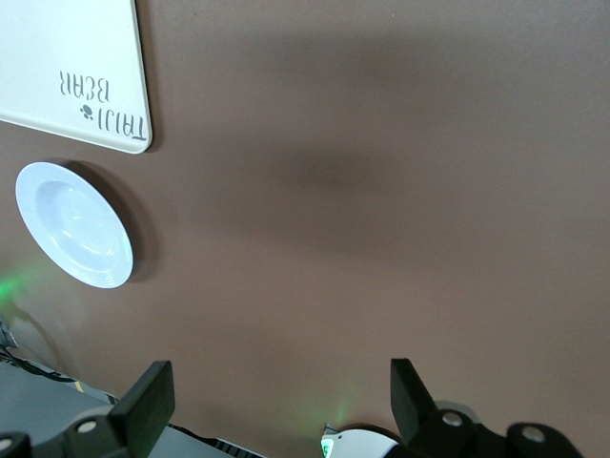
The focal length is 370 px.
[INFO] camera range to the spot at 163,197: 51.0 cm.
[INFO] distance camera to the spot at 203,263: 54.6 cm.
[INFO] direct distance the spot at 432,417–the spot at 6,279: 98.8 cm.
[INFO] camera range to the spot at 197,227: 51.3 cm.
